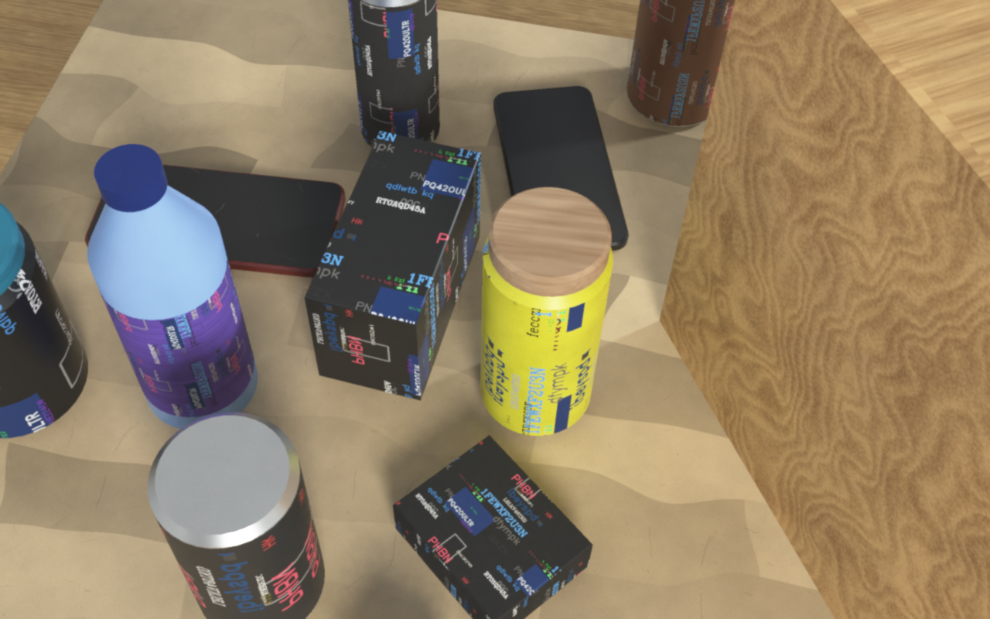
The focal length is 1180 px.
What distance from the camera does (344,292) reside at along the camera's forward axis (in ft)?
2.050

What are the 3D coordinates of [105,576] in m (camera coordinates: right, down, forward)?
(-0.202, 0.139, 0.614)

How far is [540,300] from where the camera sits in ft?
1.838

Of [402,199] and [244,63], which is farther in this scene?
[244,63]

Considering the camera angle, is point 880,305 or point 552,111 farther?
point 552,111

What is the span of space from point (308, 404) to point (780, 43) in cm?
33.5

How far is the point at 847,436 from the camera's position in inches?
21.18

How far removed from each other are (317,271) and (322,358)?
0.201 ft

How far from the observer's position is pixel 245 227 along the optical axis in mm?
739

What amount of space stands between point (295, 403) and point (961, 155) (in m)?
0.401

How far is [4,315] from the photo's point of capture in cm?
58.0

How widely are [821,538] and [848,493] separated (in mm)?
51

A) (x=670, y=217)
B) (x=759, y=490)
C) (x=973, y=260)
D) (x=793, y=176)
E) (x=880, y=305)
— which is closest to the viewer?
(x=973, y=260)

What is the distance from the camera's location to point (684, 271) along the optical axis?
2.156 ft

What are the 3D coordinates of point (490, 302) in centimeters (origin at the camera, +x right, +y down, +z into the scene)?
(-0.2, -0.3, 58.4)

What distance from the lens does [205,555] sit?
506 mm

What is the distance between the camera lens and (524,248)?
55.6 centimetres
